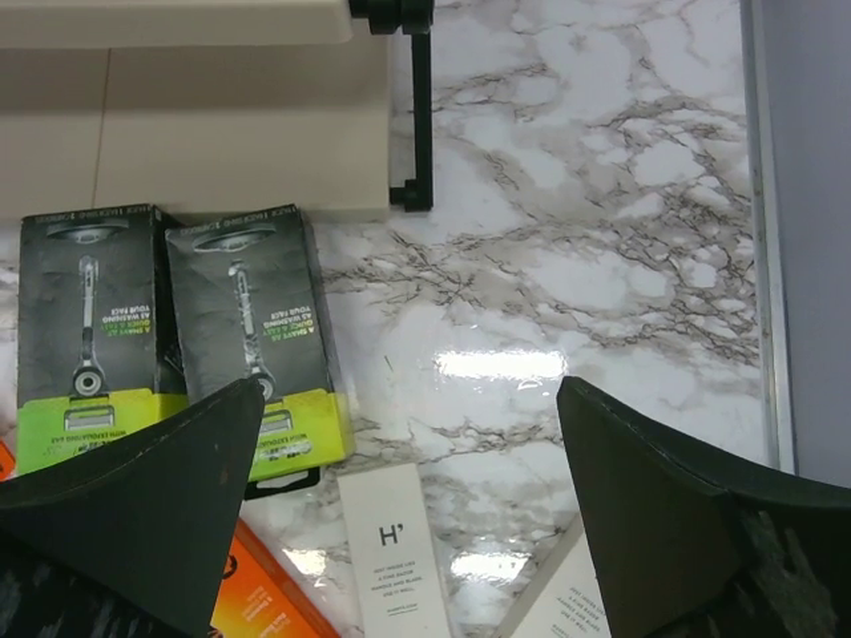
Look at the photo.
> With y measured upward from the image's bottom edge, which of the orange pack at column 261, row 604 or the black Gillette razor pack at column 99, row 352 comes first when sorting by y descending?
the black Gillette razor pack
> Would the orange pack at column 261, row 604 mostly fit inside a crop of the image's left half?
yes
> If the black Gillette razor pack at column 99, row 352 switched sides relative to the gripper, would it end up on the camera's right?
yes
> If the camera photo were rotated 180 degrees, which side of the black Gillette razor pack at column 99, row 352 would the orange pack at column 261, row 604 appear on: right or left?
left
